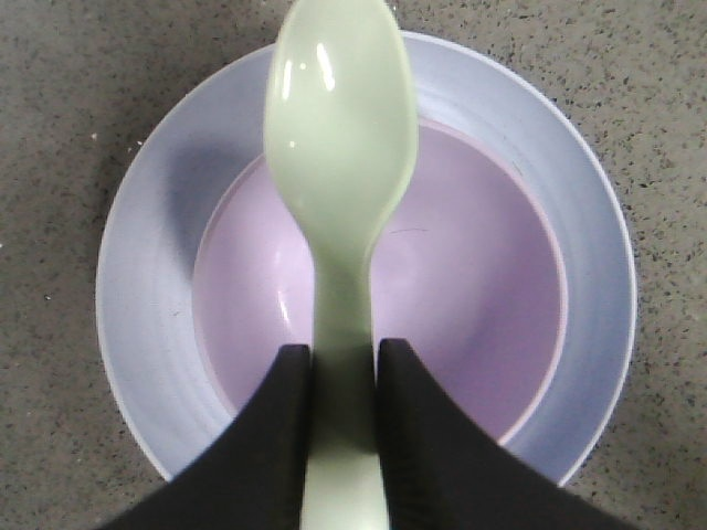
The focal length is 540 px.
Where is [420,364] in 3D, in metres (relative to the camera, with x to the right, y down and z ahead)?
(0.015, 0.023, 0.103)

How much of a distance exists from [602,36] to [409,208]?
130 mm

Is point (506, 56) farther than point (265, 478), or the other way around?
point (506, 56)

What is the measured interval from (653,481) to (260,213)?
215 mm

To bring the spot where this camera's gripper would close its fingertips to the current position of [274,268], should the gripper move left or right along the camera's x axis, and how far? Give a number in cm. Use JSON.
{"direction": "left", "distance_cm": 2.9}

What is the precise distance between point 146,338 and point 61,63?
0.460 feet

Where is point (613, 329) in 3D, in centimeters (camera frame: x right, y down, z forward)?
(11.6, 3.7, 23.5)

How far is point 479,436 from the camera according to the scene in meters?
0.08

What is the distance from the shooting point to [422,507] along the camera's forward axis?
0.07m

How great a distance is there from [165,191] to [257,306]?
66mm

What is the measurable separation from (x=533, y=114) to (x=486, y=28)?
0.185ft

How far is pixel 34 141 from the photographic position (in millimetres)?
261

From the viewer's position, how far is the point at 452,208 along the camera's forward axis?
0.23 meters

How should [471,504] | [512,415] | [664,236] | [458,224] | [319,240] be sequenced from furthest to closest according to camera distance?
1. [664,236]
2. [458,224]
3. [512,415]
4. [319,240]
5. [471,504]

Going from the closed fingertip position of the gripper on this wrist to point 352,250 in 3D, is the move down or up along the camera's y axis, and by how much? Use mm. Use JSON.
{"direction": "up", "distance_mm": 28}

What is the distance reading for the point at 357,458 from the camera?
4.09 inches

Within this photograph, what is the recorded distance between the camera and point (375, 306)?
9.68 inches

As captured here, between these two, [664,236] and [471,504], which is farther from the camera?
[664,236]

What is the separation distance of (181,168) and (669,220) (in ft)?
0.74

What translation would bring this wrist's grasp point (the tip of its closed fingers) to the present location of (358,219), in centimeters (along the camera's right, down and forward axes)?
(0.4, -3.5, 0.0)

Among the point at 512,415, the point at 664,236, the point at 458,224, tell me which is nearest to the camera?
the point at 512,415

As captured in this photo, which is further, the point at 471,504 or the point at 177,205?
the point at 177,205

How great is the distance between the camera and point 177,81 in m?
0.26

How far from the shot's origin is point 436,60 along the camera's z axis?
0.788 ft

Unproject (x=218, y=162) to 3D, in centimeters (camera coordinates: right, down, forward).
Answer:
(-5.6, -3.6, 24.7)

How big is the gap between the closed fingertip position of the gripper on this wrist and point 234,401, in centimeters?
8.9

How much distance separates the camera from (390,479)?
0.323 feet
